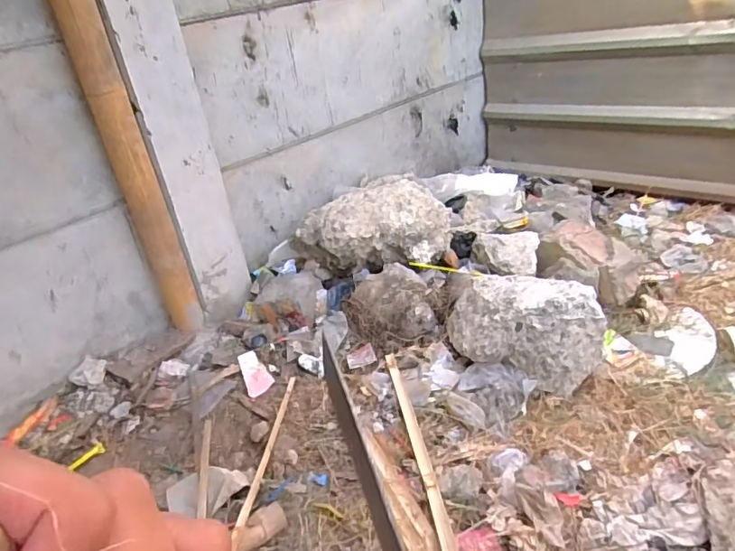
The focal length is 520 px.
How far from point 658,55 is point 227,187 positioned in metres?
1.41

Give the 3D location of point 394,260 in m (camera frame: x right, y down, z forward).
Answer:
(0.076, -0.043, 1.476)

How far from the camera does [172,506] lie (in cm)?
99.0

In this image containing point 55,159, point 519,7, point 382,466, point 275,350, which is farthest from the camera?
point 519,7

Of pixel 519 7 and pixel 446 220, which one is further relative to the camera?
pixel 519 7

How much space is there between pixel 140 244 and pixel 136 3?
1.905 ft

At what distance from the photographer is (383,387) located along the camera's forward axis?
123.7 centimetres

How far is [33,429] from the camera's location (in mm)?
1259

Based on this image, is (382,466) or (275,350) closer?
(382,466)

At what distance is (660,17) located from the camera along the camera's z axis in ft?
5.16

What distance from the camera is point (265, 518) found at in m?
0.93

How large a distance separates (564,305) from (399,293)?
1.404 feet

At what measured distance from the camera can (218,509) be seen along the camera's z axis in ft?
3.26

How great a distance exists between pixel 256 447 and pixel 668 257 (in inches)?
50.31

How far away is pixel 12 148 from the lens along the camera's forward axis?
44.13 inches

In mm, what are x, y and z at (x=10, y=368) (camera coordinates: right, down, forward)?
(-883, 231, 1275)

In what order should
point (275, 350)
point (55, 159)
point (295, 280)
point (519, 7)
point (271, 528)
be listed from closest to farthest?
1. point (271, 528)
2. point (55, 159)
3. point (275, 350)
4. point (295, 280)
5. point (519, 7)

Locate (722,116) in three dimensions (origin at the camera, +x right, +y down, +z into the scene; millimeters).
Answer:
(1067, -479, 1548)

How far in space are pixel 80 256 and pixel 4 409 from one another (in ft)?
1.39

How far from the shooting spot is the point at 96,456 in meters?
1.17

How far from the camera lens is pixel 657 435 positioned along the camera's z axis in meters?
1.06

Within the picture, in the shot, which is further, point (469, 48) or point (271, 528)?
point (469, 48)

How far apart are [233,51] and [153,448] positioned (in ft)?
3.42
